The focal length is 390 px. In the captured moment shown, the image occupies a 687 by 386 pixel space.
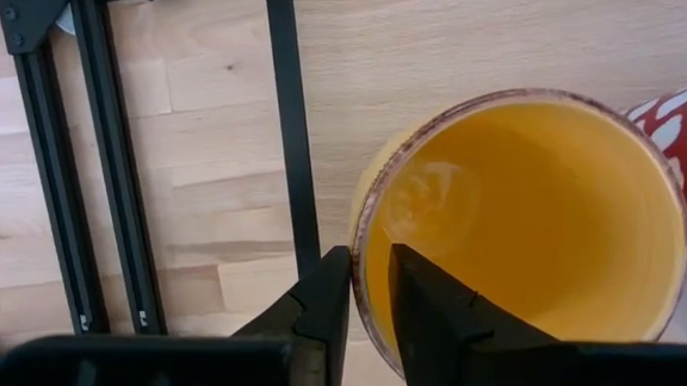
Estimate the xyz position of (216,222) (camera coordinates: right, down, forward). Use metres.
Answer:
(-0.116, 0.027, 0.349)

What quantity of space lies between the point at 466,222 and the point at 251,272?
0.243 m

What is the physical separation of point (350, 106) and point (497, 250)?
0.312 ft

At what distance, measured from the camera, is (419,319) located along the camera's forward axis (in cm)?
7.9

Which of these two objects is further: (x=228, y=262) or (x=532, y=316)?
(x=228, y=262)

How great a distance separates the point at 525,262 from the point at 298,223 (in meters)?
0.107

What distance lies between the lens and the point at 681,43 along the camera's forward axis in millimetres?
189

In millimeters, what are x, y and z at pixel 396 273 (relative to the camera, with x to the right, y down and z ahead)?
(13, 20, 94)

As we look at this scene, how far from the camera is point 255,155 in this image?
341 millimetres

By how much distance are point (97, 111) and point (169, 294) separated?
176mm

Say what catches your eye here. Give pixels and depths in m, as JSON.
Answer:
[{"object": "orange mug", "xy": [521, 218], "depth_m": 0.148}]

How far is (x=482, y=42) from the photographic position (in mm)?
188

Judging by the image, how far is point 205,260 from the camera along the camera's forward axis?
353mm

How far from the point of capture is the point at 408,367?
8.9 cm

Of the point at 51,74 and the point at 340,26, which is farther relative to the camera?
the point at 51,74

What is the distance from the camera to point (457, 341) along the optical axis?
0.196 ft

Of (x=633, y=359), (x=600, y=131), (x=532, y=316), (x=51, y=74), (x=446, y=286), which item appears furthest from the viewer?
(x=51, y=74)

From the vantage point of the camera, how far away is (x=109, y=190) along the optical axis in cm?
33.2
